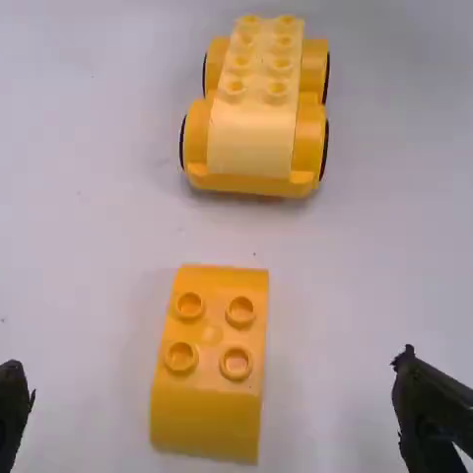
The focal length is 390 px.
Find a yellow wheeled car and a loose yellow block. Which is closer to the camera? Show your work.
Yellow wheeled car: at (250, 138), depth: about 14.2 cm
Loose yellow block: at (206, 415), depth: about 10.8 cm
Compare the depths: 10.8 < 14.2
Closer to the camera: loose yellow block
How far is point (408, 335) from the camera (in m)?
0.133
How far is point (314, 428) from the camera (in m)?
0.120
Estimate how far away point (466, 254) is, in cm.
14.8
